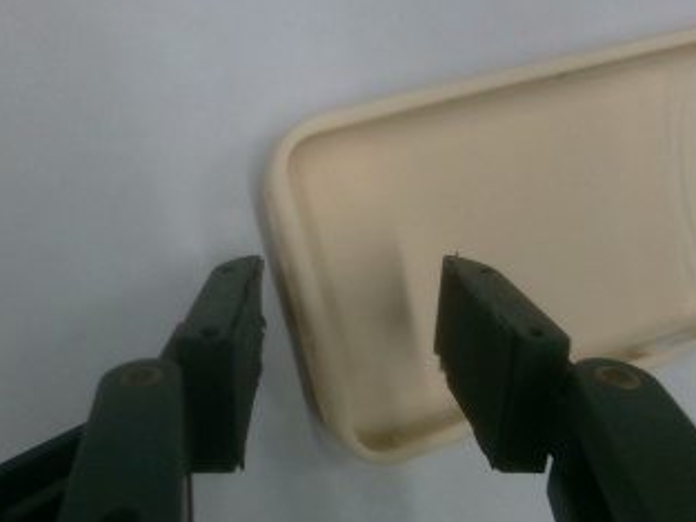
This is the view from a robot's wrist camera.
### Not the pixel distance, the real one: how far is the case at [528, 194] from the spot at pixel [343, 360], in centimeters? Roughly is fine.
6 centimeters

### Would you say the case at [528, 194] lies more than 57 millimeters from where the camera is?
Yes

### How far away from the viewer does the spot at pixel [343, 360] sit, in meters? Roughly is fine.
0.12 meters

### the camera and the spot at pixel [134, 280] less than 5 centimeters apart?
No

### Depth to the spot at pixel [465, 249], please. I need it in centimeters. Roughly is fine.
13 centimeters

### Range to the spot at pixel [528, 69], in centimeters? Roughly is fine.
13 centimeters

